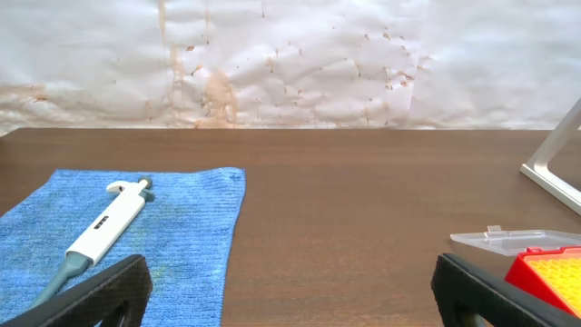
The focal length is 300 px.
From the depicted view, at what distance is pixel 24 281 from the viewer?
0.951 feet

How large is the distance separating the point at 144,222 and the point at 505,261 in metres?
0.417

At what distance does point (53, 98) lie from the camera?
0.601 m

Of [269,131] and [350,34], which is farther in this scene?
[269,131]

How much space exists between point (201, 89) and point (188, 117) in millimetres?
69

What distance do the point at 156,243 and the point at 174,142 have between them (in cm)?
27.4

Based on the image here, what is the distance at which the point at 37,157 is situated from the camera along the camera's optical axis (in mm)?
509

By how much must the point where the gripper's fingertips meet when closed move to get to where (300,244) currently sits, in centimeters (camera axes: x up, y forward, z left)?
(-5.7, 24.3, -1.8)

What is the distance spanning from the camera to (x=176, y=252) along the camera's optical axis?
32.4 cm

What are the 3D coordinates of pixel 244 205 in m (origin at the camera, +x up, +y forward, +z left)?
(-0.056, 0.401, 0.054)

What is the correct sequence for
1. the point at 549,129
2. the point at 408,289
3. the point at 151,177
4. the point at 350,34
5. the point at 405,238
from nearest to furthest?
the point at 408,289, the point at 405,238, the point at 151,177, the point at 350,34, the point at 549,129

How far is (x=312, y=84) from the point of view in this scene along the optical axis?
59.0 cm

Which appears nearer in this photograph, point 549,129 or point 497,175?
point 497,175

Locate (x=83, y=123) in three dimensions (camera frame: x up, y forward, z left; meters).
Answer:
(0.087, 0.628, 0.431)

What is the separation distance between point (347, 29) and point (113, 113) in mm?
501

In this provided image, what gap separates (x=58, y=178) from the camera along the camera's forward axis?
1.464 feet

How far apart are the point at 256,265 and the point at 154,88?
17.52 inches

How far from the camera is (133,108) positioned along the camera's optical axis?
61.1 centimetres

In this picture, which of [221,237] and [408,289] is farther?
[221,237]

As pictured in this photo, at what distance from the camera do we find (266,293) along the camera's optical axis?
0.931 ft

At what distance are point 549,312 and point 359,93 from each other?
57.5 centimetres

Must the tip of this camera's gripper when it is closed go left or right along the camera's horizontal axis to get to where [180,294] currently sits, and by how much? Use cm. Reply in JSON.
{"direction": "left", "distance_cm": 10.0}

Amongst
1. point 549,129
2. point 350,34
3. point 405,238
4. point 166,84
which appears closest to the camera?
point 405,238

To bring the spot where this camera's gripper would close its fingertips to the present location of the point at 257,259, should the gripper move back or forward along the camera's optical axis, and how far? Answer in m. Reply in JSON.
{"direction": "forward", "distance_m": 0.224}

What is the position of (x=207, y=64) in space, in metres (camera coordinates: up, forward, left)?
(0.195, 0.570, 0.149)

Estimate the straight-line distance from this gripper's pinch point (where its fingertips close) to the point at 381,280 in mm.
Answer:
240

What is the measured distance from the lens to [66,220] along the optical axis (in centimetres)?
36.7
